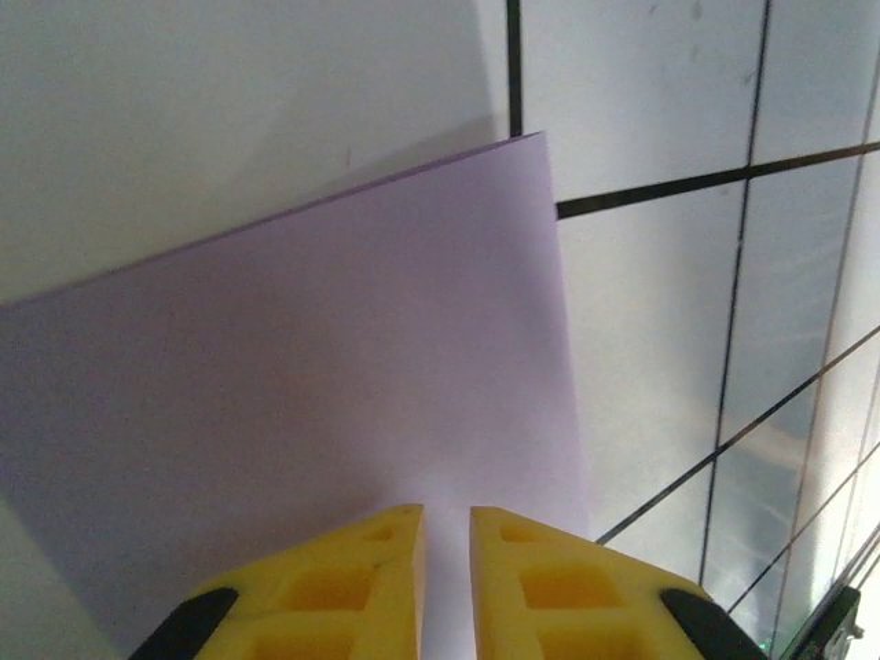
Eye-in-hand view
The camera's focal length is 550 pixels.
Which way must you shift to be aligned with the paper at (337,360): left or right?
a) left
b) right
a)

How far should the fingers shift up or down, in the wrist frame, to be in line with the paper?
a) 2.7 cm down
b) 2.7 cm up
b)

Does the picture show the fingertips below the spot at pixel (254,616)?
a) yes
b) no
b)

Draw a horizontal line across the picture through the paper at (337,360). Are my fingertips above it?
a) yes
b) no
b)

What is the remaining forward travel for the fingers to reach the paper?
1.2 cm.

